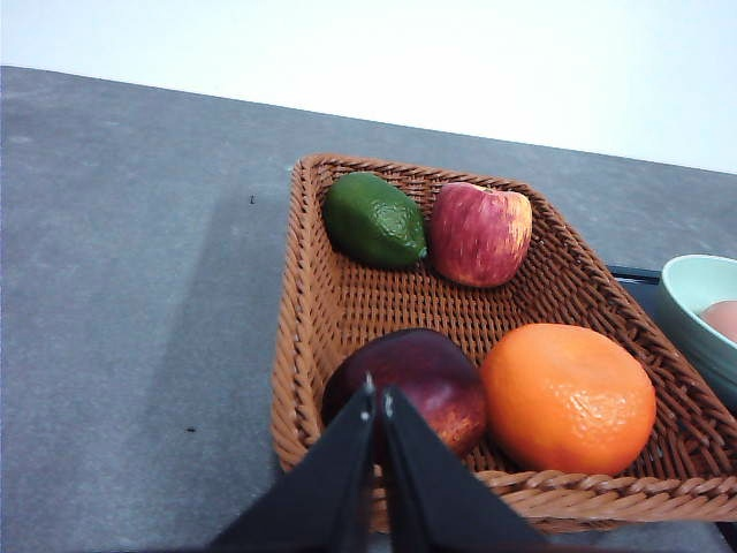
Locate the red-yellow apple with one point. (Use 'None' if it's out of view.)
x=481, y=234
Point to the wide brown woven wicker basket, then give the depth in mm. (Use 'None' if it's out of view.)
x=304, y=347, 214 mm
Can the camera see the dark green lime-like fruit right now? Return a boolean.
True
